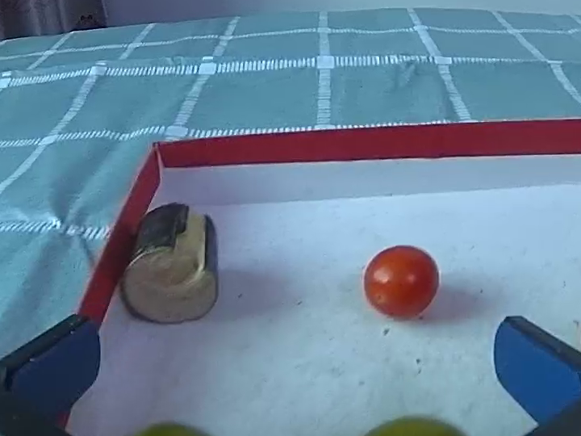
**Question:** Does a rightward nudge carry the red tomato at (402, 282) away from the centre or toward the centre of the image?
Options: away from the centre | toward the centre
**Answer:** away from the centre

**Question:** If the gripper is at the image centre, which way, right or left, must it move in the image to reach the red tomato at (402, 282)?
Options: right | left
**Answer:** right

